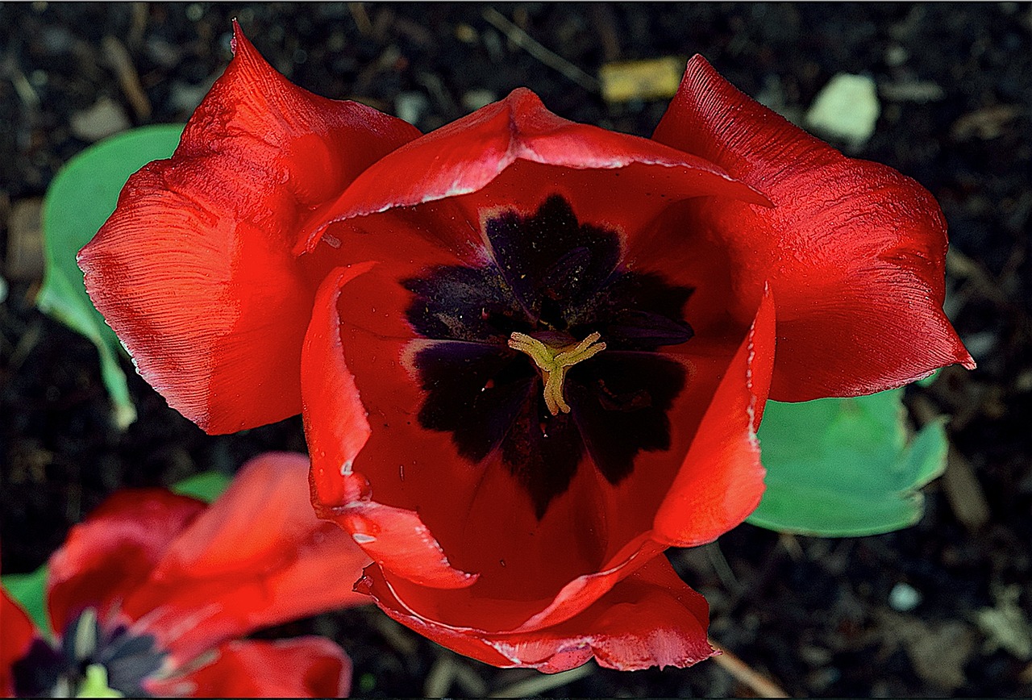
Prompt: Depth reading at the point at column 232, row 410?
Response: Depth: 8.9 inches.

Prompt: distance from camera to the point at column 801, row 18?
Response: Estimated at 14.6 inches.

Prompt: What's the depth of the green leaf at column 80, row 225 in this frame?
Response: About 11.2 inches.

